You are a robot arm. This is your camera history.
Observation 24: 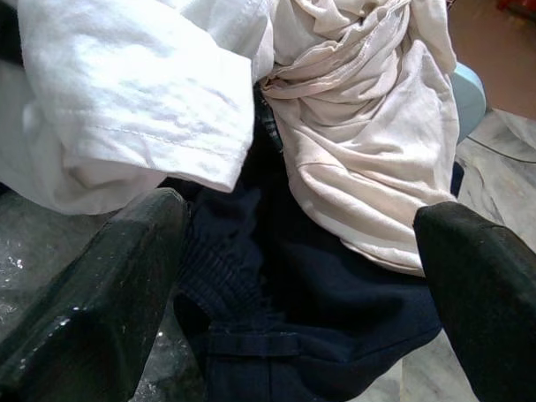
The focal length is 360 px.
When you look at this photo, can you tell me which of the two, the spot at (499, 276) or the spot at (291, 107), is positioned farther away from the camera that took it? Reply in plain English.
The more distant is the spot at (291, 107).
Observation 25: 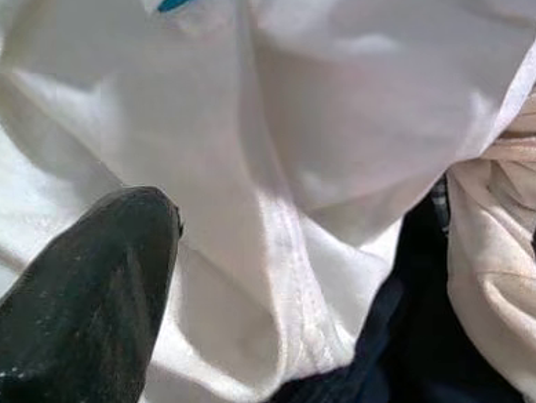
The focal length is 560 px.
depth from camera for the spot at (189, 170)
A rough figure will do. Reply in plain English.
I'd estimate 16 centimetres.
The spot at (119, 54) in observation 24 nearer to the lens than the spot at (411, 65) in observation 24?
yes
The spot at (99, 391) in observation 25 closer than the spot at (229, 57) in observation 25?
yes
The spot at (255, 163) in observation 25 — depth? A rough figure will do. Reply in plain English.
That's 16 centimetres.
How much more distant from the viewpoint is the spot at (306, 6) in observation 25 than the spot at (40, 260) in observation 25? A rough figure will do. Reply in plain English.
It's 6 centimetres farther away.
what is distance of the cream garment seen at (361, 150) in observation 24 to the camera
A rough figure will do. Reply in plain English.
That's 22 centimetres.
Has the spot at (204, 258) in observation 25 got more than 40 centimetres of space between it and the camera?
no
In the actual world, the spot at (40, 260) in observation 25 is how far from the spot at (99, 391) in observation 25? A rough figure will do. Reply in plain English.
Estimated: 2 centimetres.
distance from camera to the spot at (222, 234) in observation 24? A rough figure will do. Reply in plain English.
I'd estimate 22 centimetres.
